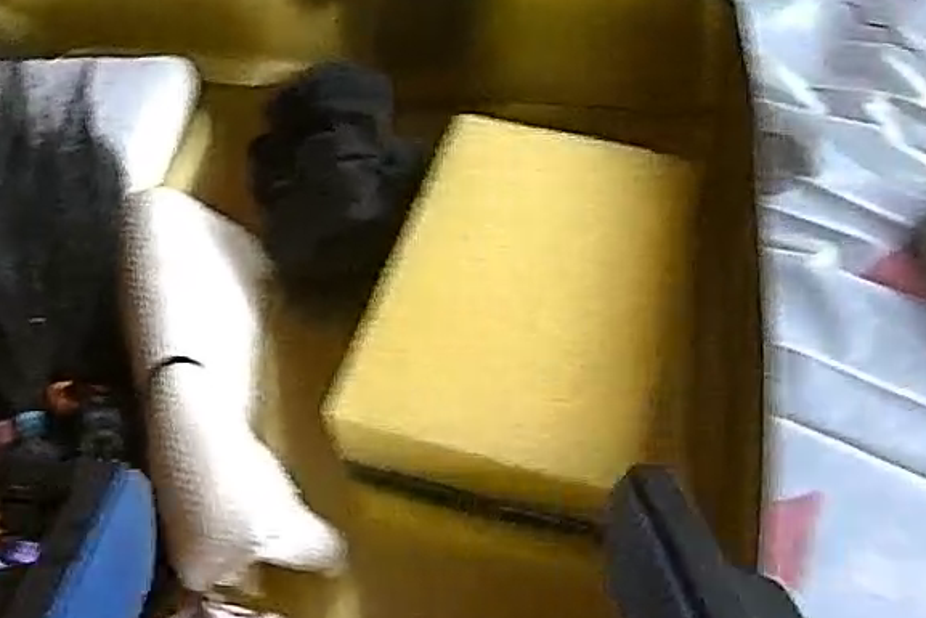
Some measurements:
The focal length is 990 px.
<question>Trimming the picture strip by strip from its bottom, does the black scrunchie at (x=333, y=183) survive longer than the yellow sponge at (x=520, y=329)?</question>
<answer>yes</answer>
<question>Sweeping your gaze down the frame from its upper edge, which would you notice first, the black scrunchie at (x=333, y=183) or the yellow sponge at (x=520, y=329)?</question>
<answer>the black scrunchie</answer>
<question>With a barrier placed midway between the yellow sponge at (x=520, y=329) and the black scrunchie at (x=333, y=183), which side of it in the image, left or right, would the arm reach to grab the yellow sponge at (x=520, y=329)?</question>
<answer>right</answer>
